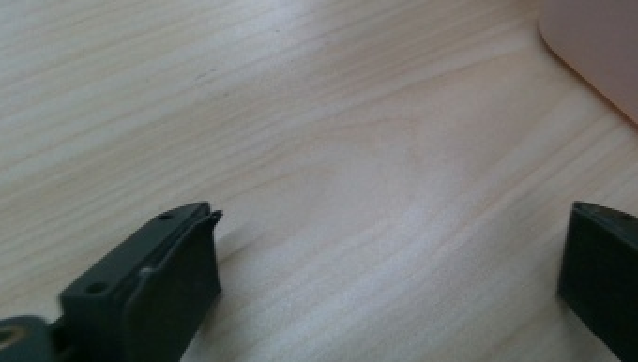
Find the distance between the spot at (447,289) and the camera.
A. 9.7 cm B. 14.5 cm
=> A
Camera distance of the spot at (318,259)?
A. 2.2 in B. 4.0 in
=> B
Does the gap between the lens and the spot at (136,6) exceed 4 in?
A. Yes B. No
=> A
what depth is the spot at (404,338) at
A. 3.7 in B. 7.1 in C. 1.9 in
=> A
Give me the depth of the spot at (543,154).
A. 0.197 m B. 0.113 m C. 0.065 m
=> B
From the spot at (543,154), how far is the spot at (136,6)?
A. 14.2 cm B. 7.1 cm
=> A
